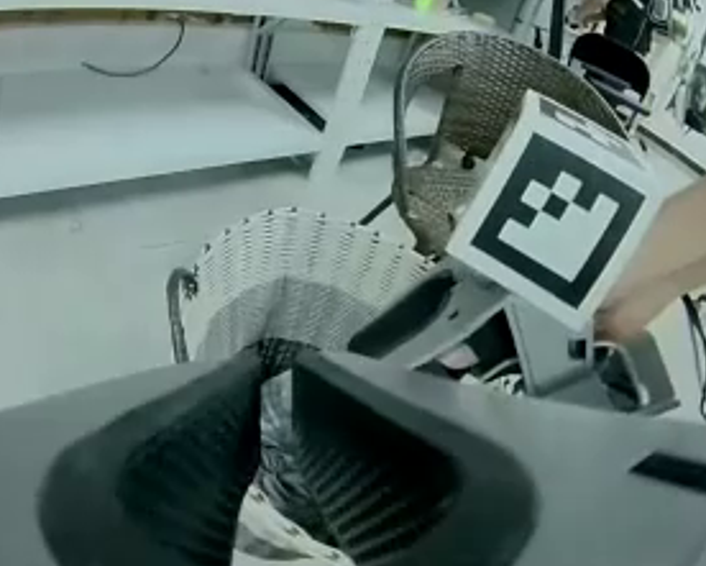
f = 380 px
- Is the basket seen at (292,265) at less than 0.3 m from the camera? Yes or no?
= no
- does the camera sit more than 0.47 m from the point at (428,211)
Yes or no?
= yes
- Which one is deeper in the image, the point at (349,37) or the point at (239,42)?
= point at (349,37)
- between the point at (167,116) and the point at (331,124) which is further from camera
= point at (331,124)
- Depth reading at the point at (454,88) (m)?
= 0.769
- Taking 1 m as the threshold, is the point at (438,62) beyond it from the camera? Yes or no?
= no
